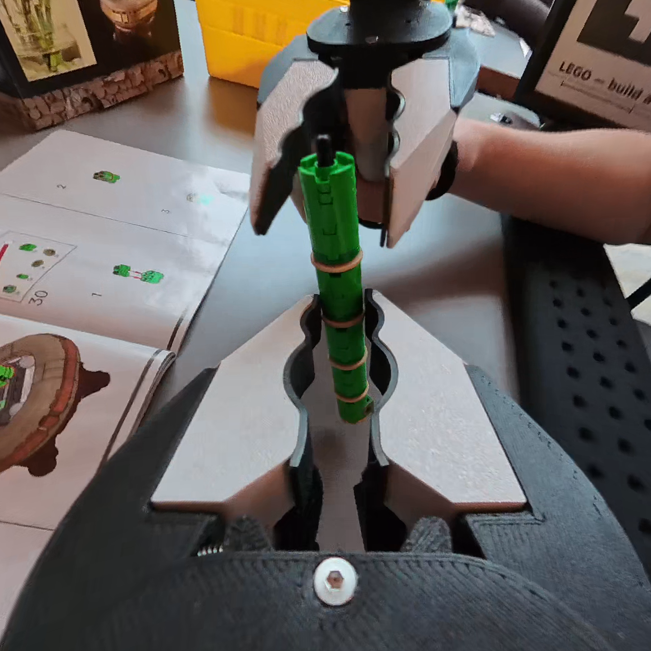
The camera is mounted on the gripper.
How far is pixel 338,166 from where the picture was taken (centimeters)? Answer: 10.3
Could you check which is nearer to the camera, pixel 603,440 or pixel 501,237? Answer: pixel 603,440
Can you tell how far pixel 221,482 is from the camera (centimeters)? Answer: 6.8
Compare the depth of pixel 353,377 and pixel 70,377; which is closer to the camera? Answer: pixel 353,377
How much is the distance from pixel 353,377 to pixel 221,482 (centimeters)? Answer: 9.2
